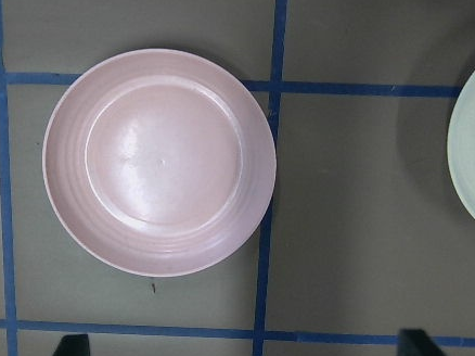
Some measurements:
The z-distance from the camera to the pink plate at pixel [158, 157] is 45.7 cm.
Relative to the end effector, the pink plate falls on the left.
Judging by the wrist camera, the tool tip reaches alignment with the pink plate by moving up.
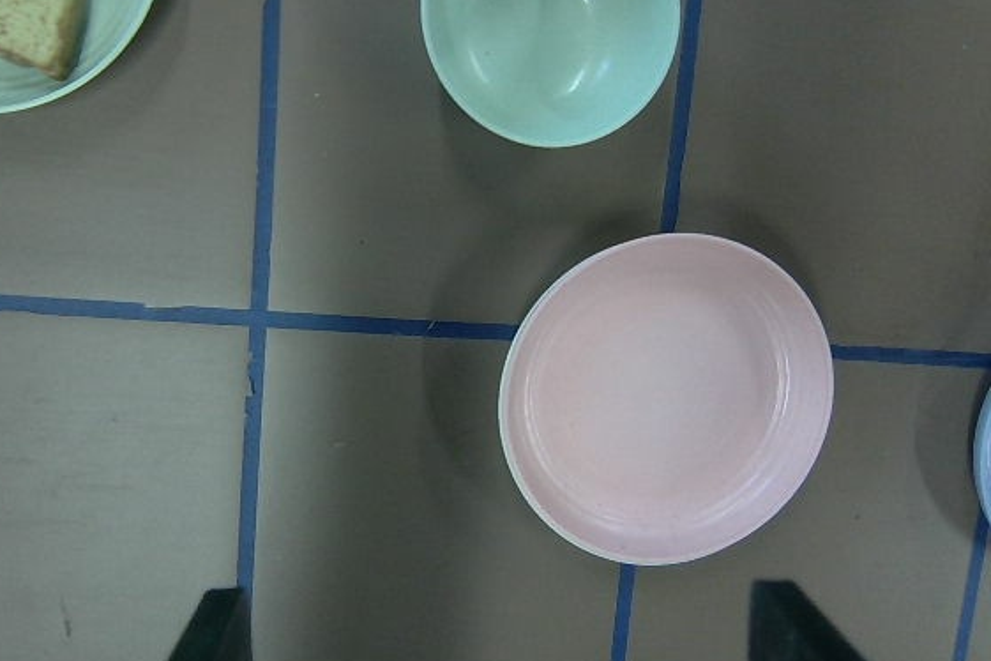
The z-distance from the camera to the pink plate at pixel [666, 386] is 50.6 cm.
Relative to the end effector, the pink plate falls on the right.
